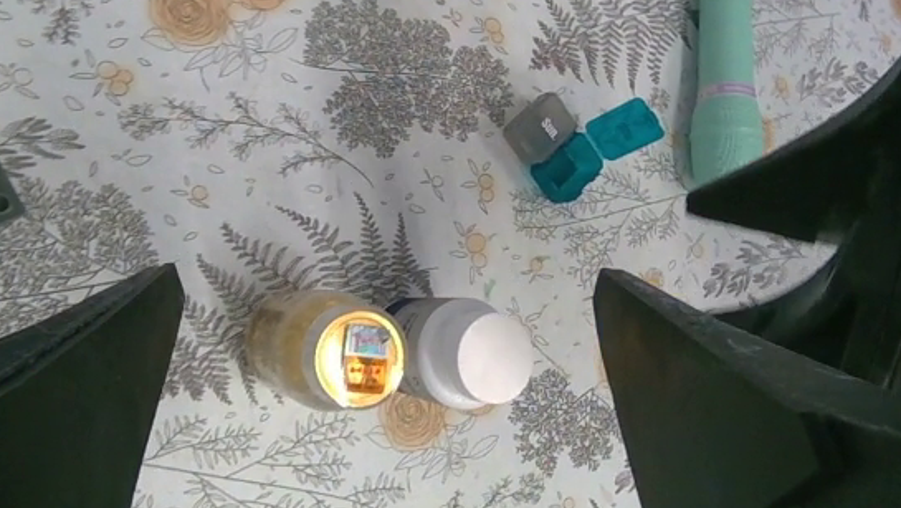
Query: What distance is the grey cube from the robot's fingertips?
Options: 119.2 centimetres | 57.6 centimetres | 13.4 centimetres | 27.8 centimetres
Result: 27.8 centimetres
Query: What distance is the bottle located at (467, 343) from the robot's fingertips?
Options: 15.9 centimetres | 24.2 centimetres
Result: 15.9 centimetres
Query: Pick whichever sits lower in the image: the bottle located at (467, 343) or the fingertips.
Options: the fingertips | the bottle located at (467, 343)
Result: the bottle located at (467, 343)
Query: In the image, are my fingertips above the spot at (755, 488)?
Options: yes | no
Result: yes
